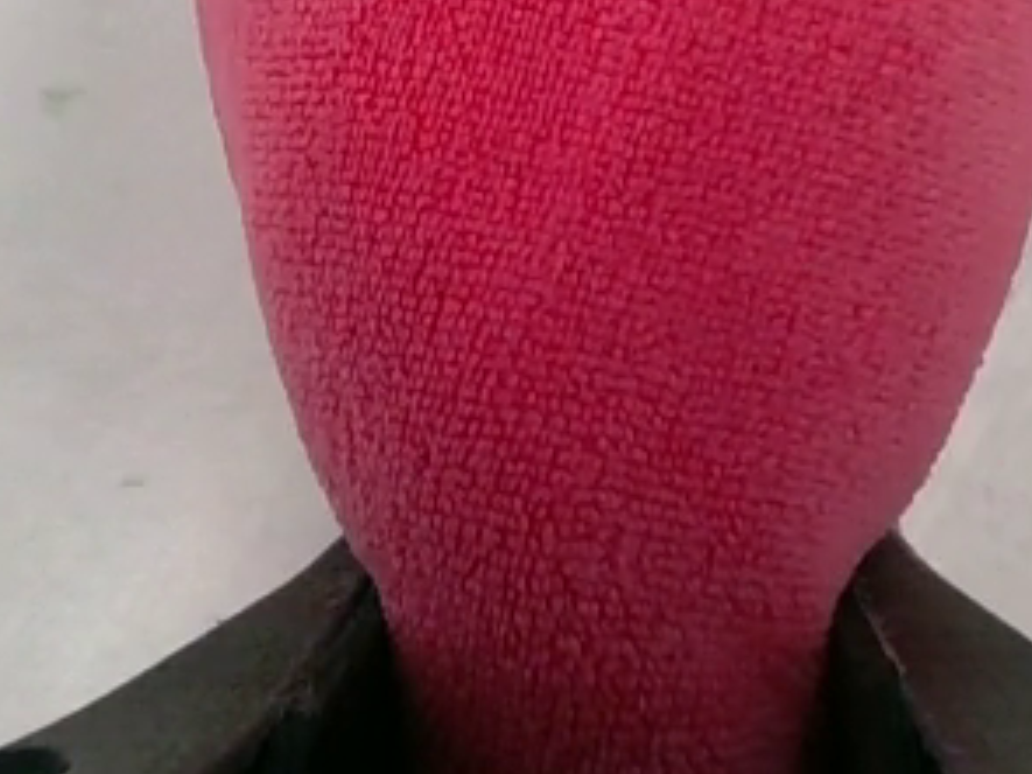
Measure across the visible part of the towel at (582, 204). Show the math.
True span ≈ 6.2 cm
Opposite edges: (229, 155), (1012, 265)
Span in the image = √((1012 - 229)² + (265 - 155)²) = 791 px
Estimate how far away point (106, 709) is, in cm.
8.3
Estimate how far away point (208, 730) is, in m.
0.078
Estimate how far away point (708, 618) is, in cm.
9.7
